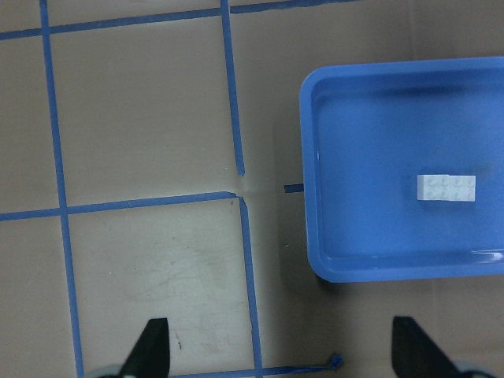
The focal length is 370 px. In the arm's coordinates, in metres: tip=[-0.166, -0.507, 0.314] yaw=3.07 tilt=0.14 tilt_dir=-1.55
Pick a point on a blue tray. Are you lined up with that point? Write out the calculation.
Blue tray: at (306, 142)
Going straight down, the gripper lands at: (269, 239)
Offset right in the image ≈ 0.048 m
Offset up in the image ≈ 0.123 m
Image right, in the arm's axes = (cos(yaw), sin(yaw)) = (cos(3.07), sin(3.07)) = (-0.997, 0.072)
Image up, in the arm's axes = (-sin(yaw), cos(yaw)) = (-0.072, -0.997)
Move = offset right · image right + offset up · image up = 0.048 · (-0.997, 0.072) + 0.123 · (-0.072, -0.997) = (-0.057, -0.119) m
Goal = tip + move = (-0.166, -0.507) + (-0.057, -0.119) = (-0.223, -0.626) m
Length of the move = √((-0.057)² + (-0.119)²) = 0.132 m
Lined up (within 0.02 m)? 0.132 ≥ 0.02, so no
